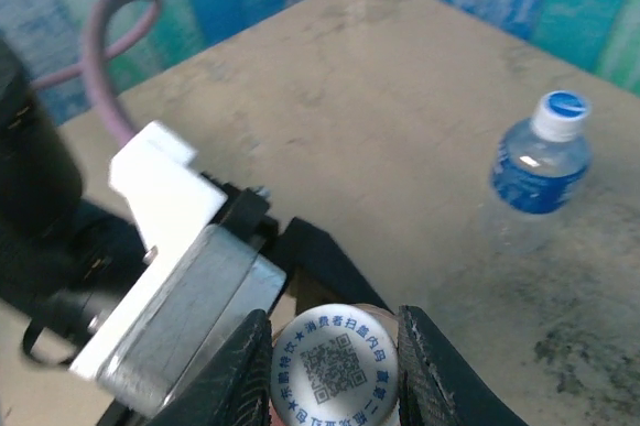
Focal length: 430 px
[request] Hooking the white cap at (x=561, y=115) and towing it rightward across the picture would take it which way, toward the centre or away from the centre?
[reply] away from the centre
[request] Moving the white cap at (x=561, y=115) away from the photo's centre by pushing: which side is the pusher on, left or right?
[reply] left
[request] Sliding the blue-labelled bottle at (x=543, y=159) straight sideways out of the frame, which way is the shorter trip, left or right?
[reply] right
